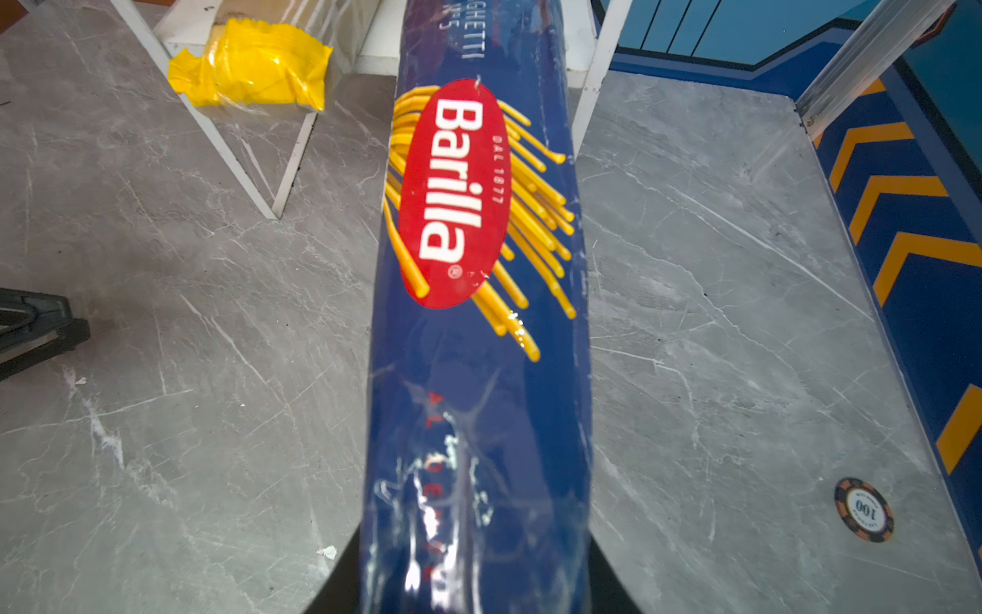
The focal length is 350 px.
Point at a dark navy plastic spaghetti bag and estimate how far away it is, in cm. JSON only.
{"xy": [475, 538], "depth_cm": 5.8}
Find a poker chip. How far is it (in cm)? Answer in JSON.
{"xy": [864, 512], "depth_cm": 26.7}
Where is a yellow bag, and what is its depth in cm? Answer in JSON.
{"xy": [261, 65], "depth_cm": 15.8}
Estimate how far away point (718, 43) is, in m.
0.477
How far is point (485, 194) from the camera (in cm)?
8.9
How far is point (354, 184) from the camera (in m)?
0.386
